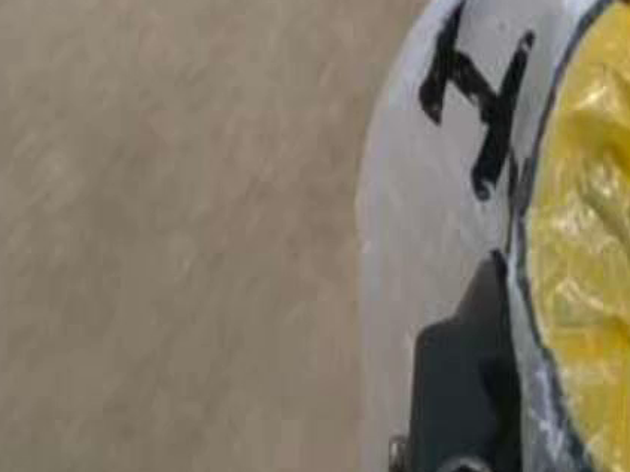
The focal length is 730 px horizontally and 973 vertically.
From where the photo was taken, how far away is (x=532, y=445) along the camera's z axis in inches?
3.61

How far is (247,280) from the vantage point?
46.0 centimetres

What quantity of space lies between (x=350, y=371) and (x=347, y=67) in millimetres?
182

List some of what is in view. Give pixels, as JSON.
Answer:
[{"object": "plastic bag", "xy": [617, 267]}]

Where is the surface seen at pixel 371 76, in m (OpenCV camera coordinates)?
(0.045, -0.087, 0.538)

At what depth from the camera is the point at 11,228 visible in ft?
1.502

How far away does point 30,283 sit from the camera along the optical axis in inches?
17.51

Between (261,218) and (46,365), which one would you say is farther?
(261,218)

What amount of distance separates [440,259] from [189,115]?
37.8cm

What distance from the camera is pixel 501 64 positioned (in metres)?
0.128

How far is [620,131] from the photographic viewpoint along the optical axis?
97mm

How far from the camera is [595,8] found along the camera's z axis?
9.8cm

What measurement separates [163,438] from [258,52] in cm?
22.1

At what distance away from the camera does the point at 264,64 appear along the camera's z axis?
53.0 centimetres

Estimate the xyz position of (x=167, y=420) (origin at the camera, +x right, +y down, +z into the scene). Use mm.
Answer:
(-79, 78, 420)

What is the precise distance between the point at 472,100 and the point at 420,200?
2.4 centimetres

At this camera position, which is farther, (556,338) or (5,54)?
(5,54)

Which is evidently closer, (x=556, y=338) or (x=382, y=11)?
(x=556, y=338)
